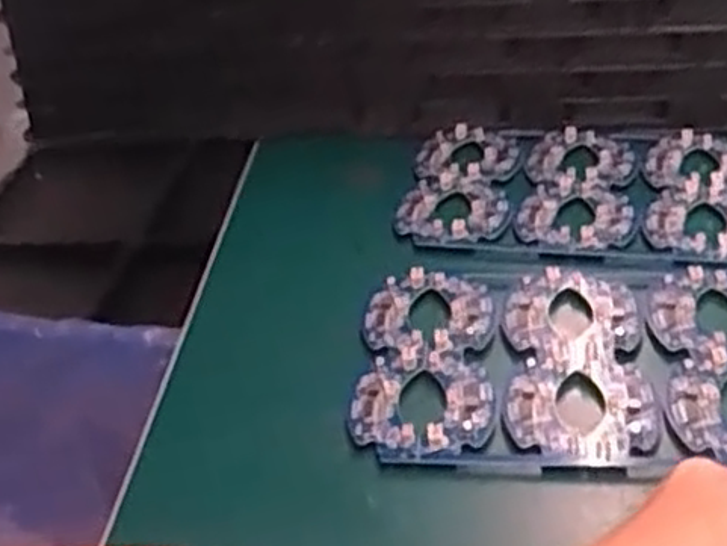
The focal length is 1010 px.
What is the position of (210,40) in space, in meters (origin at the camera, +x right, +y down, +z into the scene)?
(-0.100, -0.153, 0.660)

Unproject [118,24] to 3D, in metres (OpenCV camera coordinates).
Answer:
(-0.165, -0.167, 0.674)

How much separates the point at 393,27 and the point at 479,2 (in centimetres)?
5.5

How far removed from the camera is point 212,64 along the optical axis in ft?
2.239

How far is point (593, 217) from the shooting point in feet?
1.884

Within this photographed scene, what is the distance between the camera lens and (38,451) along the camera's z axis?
0.875 m

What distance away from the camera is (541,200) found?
59.5cm

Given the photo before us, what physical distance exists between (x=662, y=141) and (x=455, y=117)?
132mm

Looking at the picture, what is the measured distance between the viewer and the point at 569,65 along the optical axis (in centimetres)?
64.9

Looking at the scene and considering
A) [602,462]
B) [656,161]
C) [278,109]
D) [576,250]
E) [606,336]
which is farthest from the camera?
[278,109]

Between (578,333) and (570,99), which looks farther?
(570,99)

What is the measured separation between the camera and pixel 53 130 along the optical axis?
2.460 feet

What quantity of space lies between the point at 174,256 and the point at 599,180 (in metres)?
0.820

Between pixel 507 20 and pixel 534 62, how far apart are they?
0.034m

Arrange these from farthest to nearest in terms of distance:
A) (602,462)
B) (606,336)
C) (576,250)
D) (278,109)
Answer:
(278,109)
(576,250)
(606,336)
(602,462)

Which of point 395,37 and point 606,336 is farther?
point 395,37

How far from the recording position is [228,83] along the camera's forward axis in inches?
27.37

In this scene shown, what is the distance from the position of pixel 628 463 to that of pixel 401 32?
325 mm

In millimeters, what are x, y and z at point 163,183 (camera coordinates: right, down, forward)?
(-262, -117, 1318)

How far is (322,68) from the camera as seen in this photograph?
0.661 m

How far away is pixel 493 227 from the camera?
57.9 centimetres

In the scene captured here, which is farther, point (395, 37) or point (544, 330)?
point (395, 37)

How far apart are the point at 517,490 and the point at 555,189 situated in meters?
0.233
